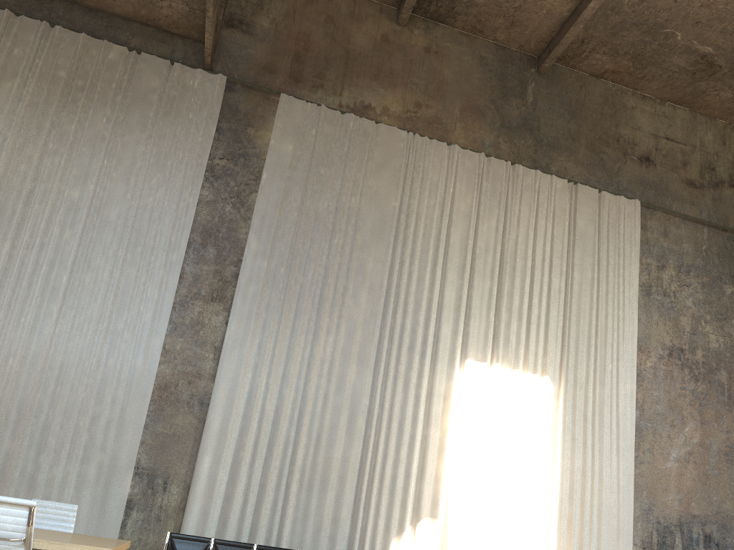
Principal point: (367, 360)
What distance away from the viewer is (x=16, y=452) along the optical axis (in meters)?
8.93

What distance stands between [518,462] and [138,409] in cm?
642

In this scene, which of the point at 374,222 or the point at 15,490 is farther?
the point at 374,222

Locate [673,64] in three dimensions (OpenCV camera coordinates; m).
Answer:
(6.46, -6.24, 13.28)

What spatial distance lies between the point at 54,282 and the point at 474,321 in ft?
23.0

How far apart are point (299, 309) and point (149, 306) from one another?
7.89ft

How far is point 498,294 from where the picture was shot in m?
11.8

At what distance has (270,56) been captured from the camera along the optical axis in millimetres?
11848

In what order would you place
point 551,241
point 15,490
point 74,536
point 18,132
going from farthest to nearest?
point 551,241, point 18,132, point 15,490, point 74,536

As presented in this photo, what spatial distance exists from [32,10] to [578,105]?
35.1 feet

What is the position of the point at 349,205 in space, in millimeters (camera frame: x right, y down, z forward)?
(-318, -2806, 11397)

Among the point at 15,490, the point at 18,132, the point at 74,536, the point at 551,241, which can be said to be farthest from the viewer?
the point at 551,241

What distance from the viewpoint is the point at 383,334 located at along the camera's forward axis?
10909 millimetres

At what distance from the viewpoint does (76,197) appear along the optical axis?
10.1 m

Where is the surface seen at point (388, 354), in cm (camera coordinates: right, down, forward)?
(37, -9, 1091)

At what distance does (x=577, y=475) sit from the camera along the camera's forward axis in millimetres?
11295

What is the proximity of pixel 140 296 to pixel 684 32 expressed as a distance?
1158 cm

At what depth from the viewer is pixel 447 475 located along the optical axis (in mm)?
10736

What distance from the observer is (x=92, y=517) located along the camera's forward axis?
910 cm

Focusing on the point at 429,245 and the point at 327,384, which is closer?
the point at 327,384

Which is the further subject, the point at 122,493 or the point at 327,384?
the point at 327,384

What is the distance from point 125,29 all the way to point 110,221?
3.81 metres

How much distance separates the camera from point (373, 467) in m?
10.4
